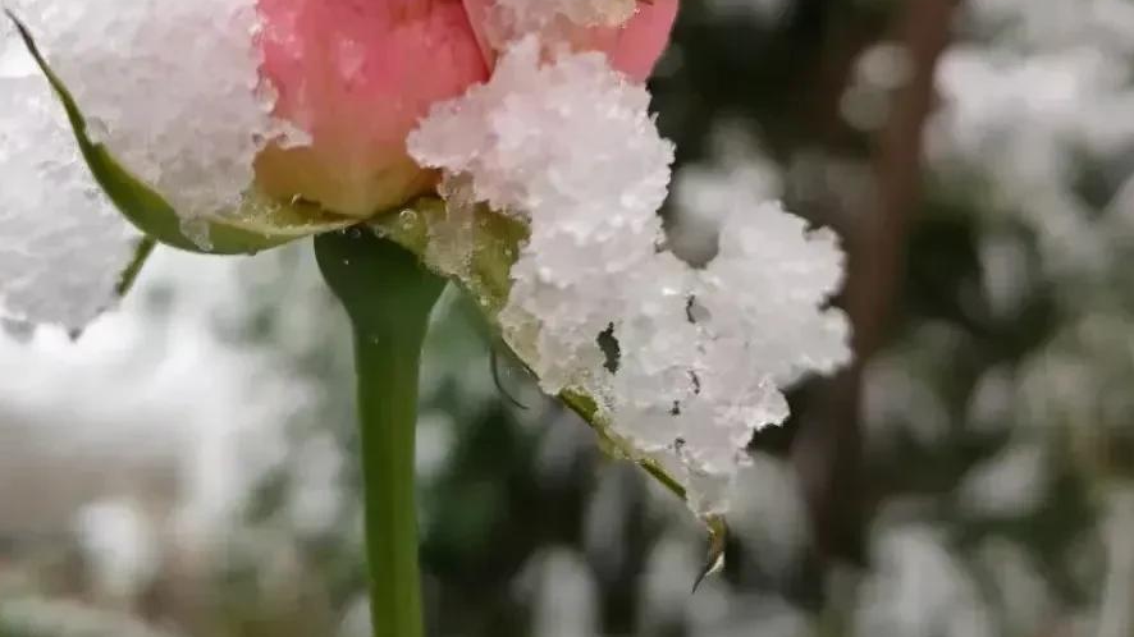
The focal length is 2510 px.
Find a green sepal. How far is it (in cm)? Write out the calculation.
Location: (161, 214)
Endpoints: (7, 15), (275, 247)
Size in the image = sqrt((275 - 7)^2 + (247 - 15)^2) = 354 px
True size ≈ 2.6 cm
Distance = focal length * true size / size in the image = 2510 * 2.6 / 354 = 18.4 cm
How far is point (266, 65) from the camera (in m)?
0.18
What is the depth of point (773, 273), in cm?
20.0
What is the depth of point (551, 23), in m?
0.19
